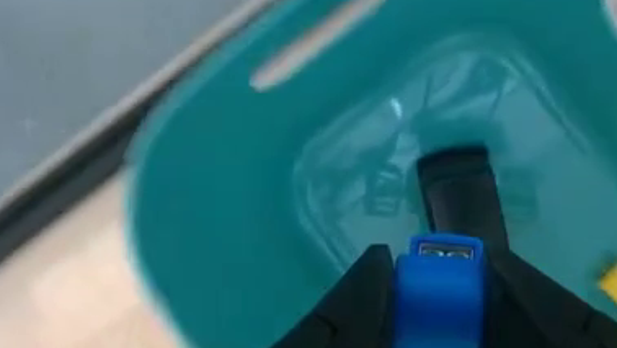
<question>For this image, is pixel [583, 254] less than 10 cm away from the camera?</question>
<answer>no</answer>
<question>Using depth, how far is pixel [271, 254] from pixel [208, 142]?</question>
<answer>74 mm</answer>
